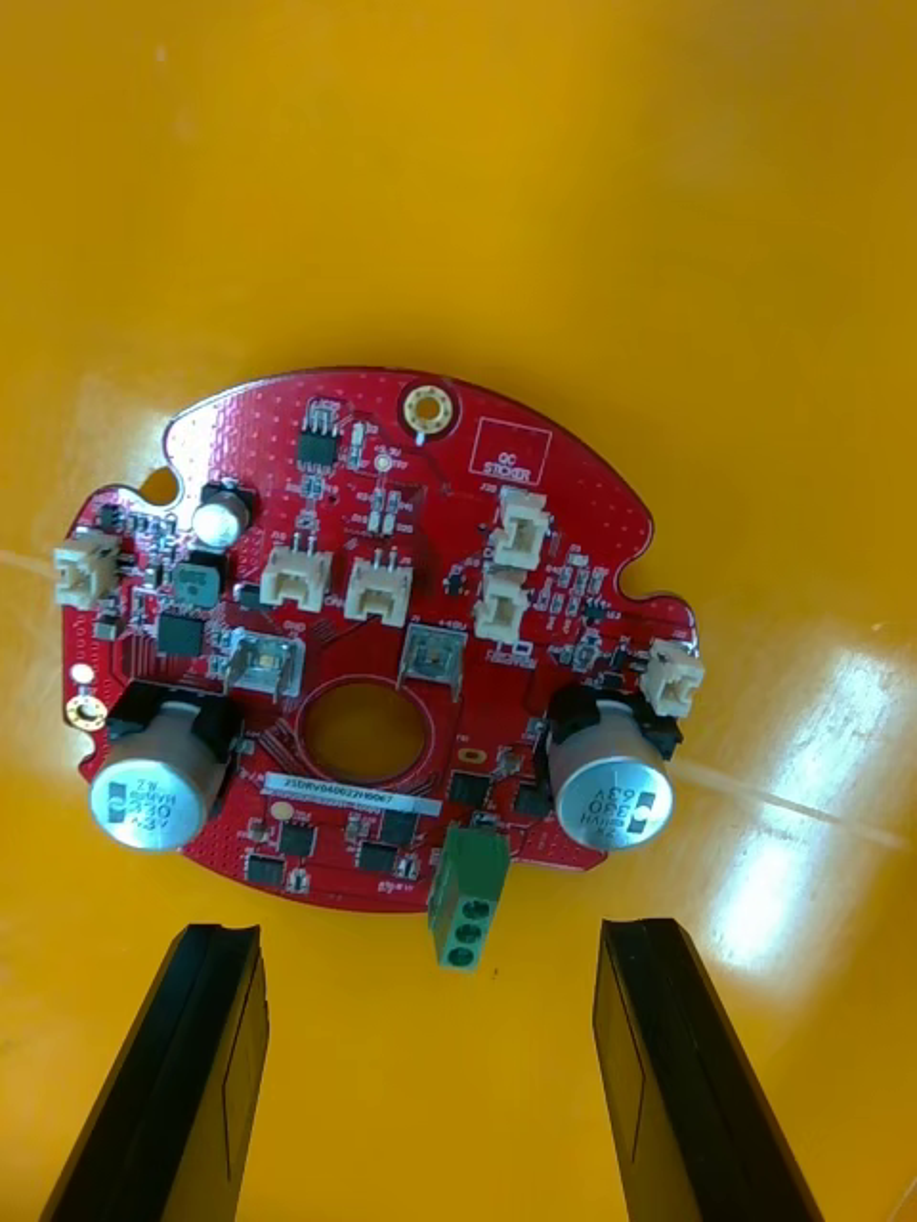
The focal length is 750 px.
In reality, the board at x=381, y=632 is 0.09 metres wide.
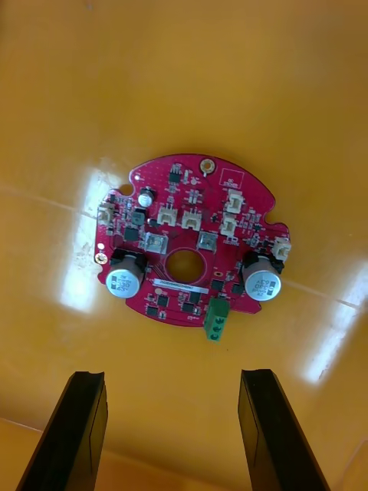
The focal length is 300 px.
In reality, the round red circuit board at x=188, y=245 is 0.09 metres wide.
